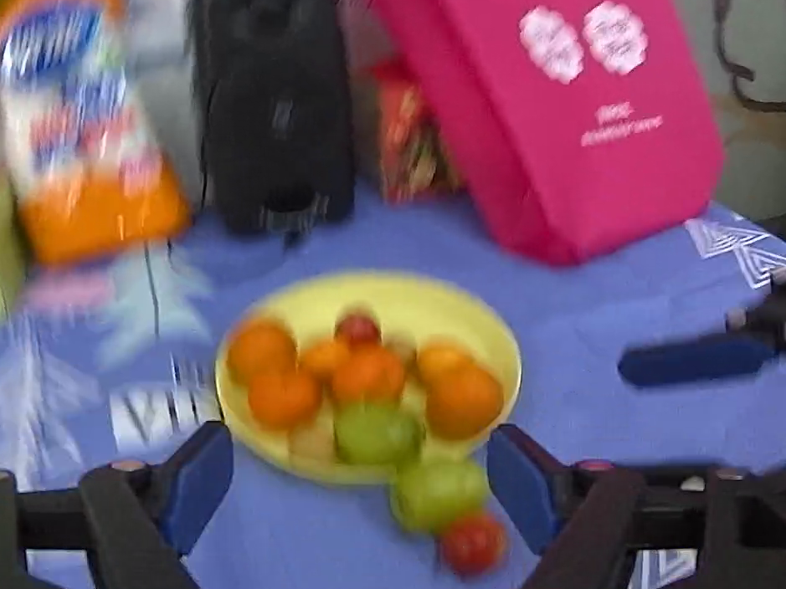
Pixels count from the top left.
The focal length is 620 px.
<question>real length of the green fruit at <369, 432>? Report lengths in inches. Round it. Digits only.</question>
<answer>2</answer>
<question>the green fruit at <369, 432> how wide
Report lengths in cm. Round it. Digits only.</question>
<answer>3</answer>
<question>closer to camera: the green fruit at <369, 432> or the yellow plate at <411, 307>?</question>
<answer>green fruit</answer>
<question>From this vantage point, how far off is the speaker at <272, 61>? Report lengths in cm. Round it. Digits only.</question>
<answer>47</answer>
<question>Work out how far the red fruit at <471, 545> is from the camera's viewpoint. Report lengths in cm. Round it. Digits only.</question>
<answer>24</answer>
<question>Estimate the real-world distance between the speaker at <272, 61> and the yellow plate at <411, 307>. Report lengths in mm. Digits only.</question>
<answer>223</answer>
